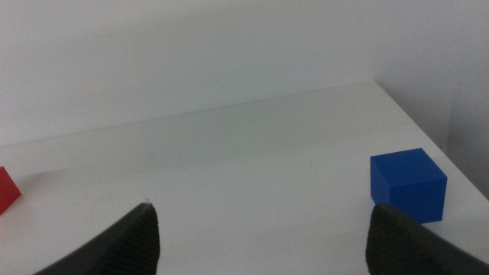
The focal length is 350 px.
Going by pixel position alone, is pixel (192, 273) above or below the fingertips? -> below
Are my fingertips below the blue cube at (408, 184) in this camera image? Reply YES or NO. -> YES
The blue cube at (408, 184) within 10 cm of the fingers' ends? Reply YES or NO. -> NO
